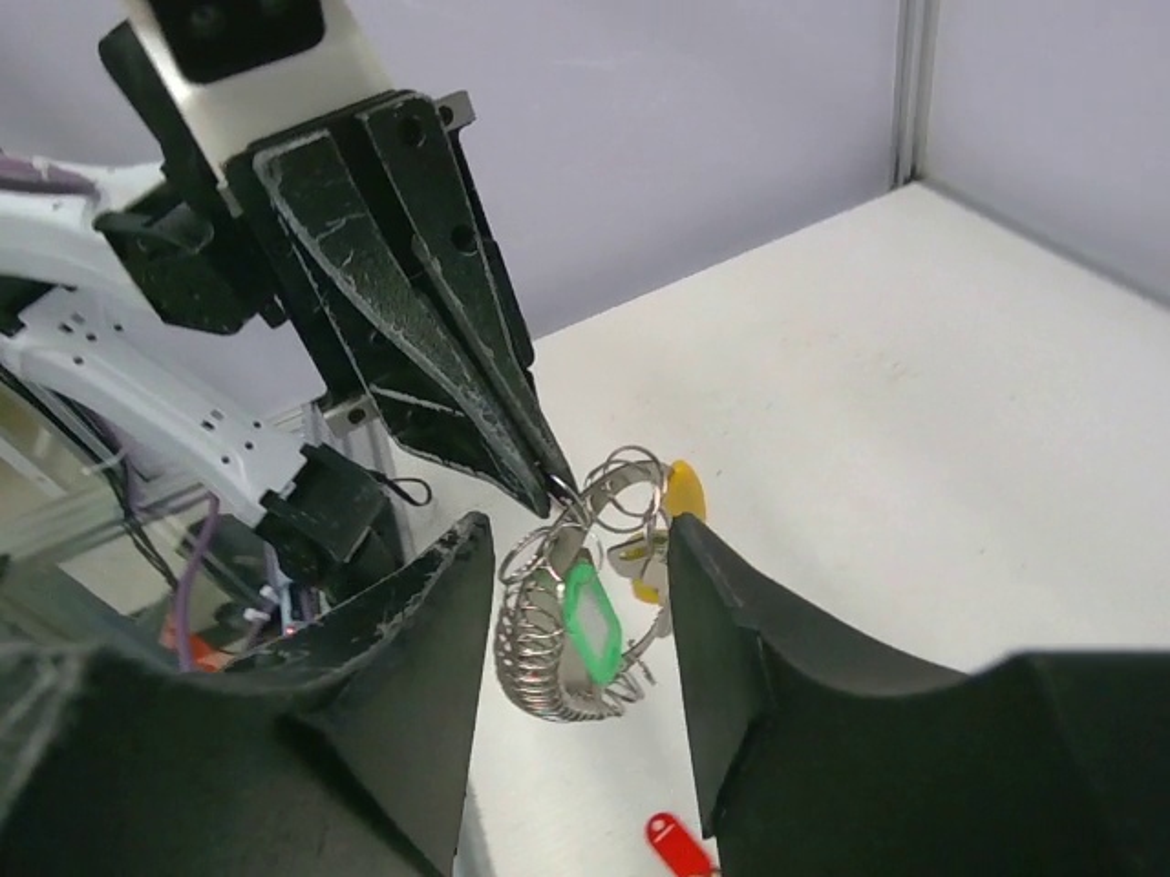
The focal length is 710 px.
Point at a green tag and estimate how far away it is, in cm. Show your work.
Position in the image: (591, 620)
Opposite edges: (569, 633), (615, 613)
Size in pixels = sqrt((615 - 569)**2 + (633 - 613)**2) = 50 px
Physical size ~ 1.5 cm
Depth = focal length * physical size / size in pixels = 710 * 1.5 / 50 = 21.3 cm
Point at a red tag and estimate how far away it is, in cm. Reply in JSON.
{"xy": [668, 835], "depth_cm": 42.2}
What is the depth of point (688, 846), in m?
0.42
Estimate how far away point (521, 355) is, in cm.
25.7
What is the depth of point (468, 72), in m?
0.68
